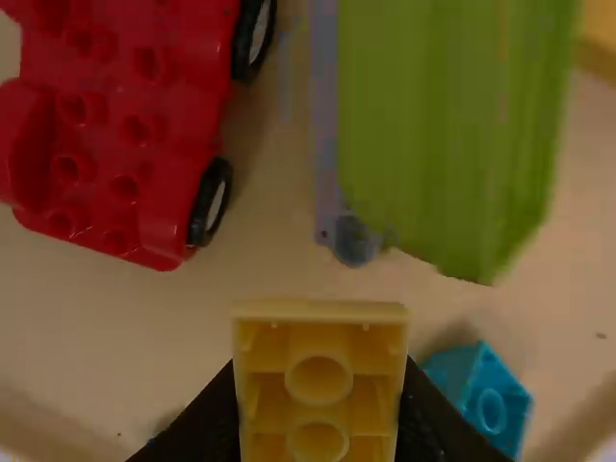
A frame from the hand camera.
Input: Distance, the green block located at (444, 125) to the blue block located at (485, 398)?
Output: That's roughly 10.3 cm.
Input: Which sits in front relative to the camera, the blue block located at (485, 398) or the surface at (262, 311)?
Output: I'd say the surface at (262, 311).
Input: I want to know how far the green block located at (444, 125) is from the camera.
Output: The green block located at (444, 125) sits about 6.1 cm away.
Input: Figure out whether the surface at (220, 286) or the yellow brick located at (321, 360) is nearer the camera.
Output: That would be the yellow brick located at (321, 360).
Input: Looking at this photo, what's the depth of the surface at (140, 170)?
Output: 10.1 cm, roughly.
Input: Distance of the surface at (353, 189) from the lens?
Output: The surface at (353, 189) sits about 8.0 cm away.
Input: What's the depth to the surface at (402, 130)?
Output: I'd say 6.7 cm.
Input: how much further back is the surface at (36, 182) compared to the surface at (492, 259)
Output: 4.0 cm farther.
